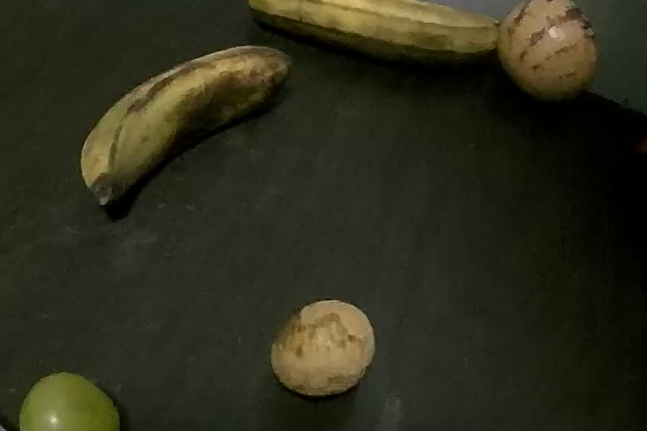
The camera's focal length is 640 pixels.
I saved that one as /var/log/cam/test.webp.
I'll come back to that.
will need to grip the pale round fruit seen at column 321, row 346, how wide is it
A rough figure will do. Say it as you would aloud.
three centimetres
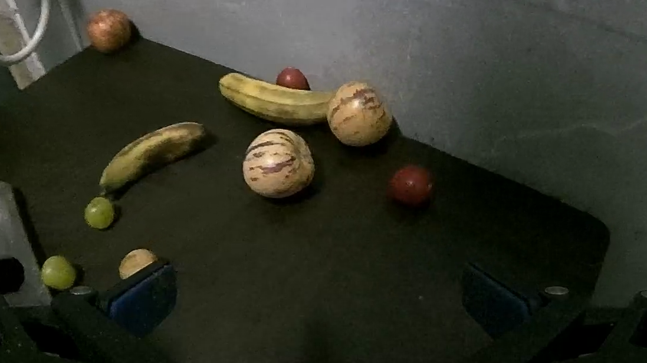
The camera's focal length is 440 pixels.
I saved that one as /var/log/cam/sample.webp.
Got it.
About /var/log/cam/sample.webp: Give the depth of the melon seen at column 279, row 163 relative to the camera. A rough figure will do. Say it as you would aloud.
thirty centimetres
